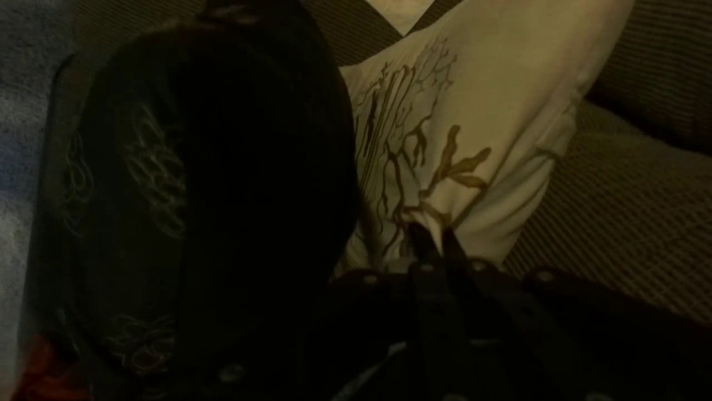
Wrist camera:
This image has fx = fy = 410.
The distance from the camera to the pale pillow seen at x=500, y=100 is fourteen centimetres.
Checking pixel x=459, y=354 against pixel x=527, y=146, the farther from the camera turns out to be pixel x=527, y=146.
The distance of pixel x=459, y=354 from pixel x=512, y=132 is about eight centimetres.
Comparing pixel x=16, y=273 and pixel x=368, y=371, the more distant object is pixel x=16, y=273.
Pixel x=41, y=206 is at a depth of sixty-seven centimetres.
